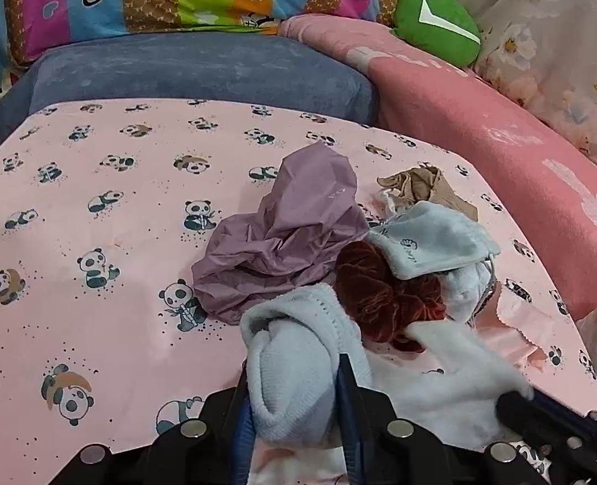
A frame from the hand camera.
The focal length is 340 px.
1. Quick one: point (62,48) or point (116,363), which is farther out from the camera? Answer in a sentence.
I think point (62,48).
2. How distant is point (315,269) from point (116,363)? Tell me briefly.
Around 132 millimetres, point to point.
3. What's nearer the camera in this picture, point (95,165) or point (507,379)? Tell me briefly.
Looks like point (507,379).
